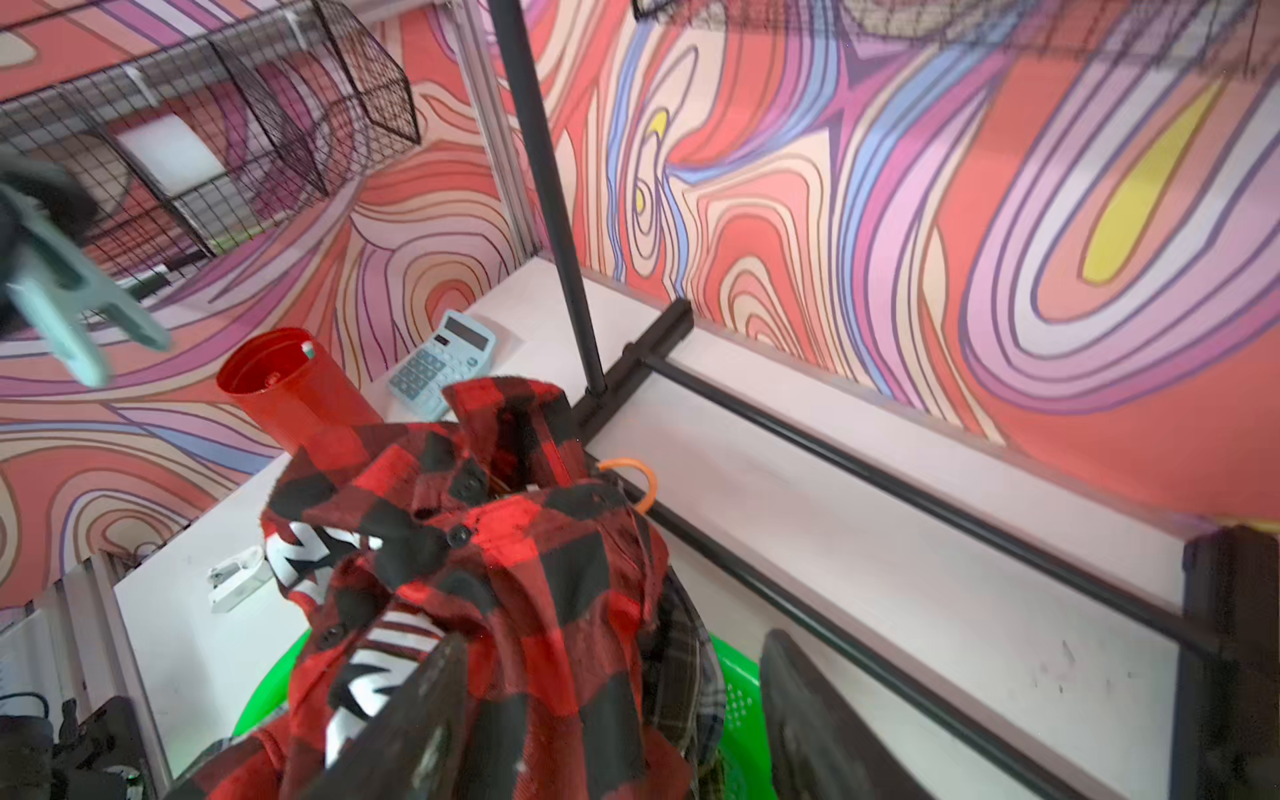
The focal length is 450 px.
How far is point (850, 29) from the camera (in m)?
0.386
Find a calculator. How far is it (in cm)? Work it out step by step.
Position in the image: (455, 357)
Opposite edges: (410, 407), (480, 325)
Size in pixels = sqrt((480 - 410)**2 + (407 - 325)**2) = 108 px
Physical size ~ 14.6 cm
Depth = focal length * physical size / size in pixels = 450 * 14.6 / 108 = 60.8 cm
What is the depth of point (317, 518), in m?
0.293
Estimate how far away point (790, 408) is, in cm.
55.2
